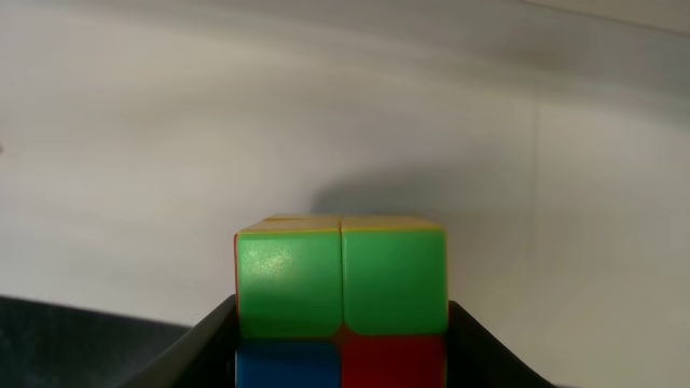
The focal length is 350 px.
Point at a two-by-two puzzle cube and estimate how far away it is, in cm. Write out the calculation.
Position in the image: (341, 283)
Opposite edges: (237, 301), (446, 301)
Apparent size = 446 - 237 = 209 px
True size ≈ 5.0 cm
Distance = focal length · true size / apparent size = 350 · 5.0 / 209 = 8.4 cm
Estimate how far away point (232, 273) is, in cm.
16.1
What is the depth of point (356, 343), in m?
0.08
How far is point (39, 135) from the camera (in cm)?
16.8
